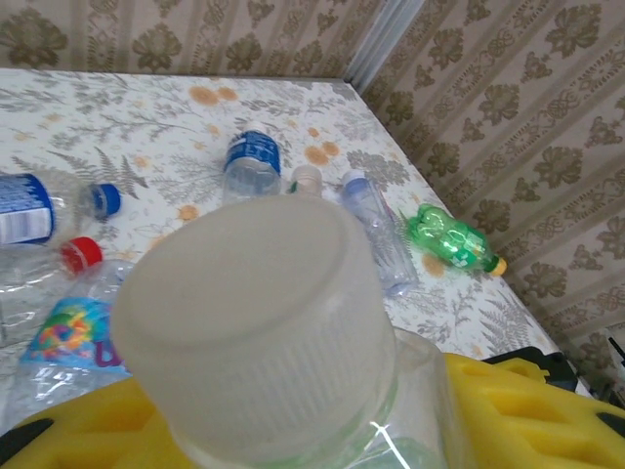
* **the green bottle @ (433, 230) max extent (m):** 0.161
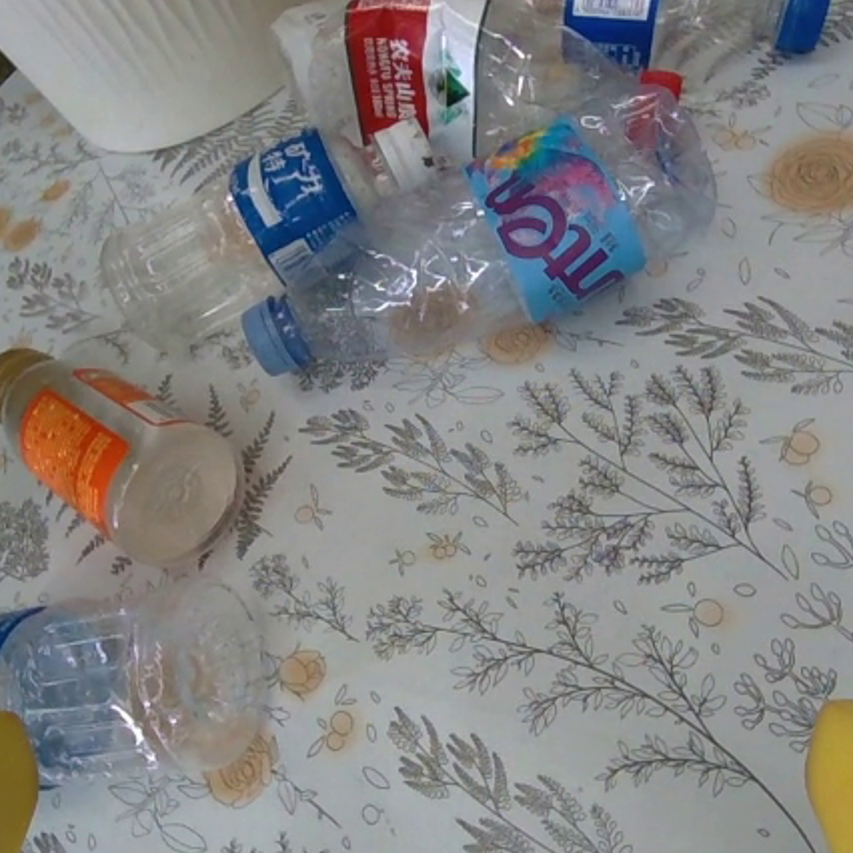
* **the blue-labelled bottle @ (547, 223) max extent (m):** 0.195
